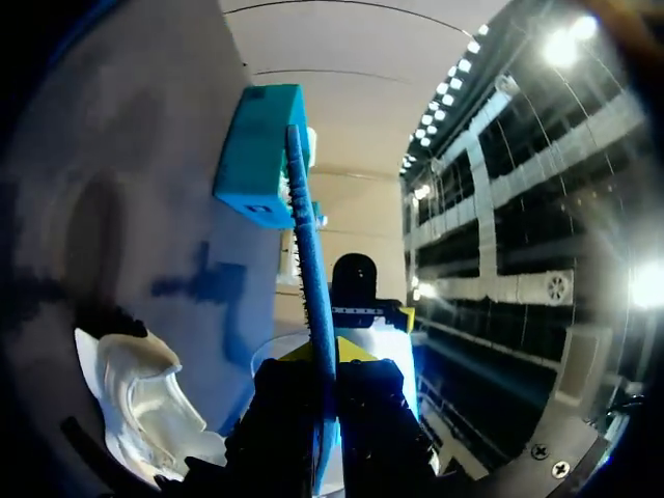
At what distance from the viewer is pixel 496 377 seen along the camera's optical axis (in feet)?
9.947

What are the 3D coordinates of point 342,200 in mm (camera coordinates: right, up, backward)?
(160, 669, -2696)

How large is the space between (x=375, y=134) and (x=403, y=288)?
179.8 cm

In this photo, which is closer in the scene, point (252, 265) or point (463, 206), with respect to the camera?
point (252, 265)

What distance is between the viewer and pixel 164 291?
0.848 feet

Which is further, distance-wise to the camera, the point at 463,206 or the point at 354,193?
the point at 463,206

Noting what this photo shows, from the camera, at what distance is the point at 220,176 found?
0.383 meters

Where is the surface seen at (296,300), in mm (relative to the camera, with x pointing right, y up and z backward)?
(-355, -485, -2250)

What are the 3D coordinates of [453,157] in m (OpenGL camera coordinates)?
(3.483, 2.728, -5.033)

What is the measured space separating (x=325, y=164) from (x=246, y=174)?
2746 mm

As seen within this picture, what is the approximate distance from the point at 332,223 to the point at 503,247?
3.698m

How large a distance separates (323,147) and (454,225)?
4.314 m

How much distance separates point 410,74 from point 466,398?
611.7 centimetres

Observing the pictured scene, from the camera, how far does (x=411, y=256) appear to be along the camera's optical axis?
691.4 centimetres

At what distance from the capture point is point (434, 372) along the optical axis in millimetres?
5110

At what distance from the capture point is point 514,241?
3.238 meters

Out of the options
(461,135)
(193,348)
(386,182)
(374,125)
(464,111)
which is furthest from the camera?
(461,135)

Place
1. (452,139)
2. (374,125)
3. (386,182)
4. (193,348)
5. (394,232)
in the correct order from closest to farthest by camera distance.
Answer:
(193,348)
(374,125)
(394,232)
(386,182)
(452,139)

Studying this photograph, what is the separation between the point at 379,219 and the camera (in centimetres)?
263.3

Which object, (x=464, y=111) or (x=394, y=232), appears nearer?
(x=394, y=232)

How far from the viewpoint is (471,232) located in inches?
178.17

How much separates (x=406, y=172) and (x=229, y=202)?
7191 mm

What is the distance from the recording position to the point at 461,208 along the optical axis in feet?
16.041
